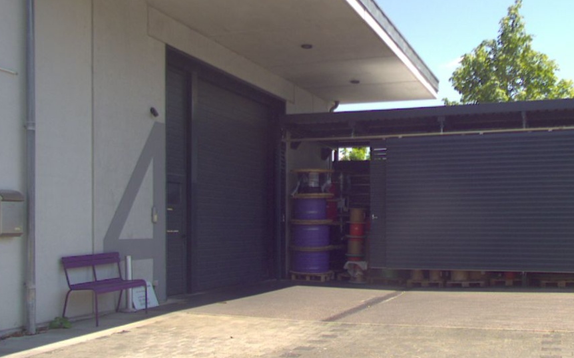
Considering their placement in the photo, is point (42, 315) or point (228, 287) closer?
point (42, 315)

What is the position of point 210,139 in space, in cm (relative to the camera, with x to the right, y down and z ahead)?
(-150, -75, 1328)

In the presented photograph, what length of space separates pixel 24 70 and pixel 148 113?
2633mm

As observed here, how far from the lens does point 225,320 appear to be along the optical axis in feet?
29.1

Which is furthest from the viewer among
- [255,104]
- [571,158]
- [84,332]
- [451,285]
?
[255,104]

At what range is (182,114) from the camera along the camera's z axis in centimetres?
1229

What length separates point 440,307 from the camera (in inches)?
400

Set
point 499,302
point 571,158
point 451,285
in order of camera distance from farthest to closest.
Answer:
point 451,285 > point 571,158 > point 499,302

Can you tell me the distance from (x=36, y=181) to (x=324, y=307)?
4711 millimetres

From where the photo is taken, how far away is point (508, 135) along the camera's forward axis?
13.2 meters

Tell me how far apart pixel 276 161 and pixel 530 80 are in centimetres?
1011

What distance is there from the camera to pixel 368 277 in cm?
1513

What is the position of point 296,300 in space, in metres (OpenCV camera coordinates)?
(0.17, 2.03, 11.34)

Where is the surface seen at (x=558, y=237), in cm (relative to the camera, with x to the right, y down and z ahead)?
(532, 111, 1271)

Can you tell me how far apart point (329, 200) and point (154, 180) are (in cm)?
638

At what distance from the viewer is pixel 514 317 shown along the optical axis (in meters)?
8.71

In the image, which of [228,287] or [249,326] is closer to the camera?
[249,326]

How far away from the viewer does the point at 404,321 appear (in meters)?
8.46

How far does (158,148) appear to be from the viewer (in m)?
10.8

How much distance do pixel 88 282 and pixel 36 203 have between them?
53.9 inches

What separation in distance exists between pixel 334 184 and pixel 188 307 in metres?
6.97

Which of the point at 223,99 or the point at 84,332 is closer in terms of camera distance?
the point at 84,332

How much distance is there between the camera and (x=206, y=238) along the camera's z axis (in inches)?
512
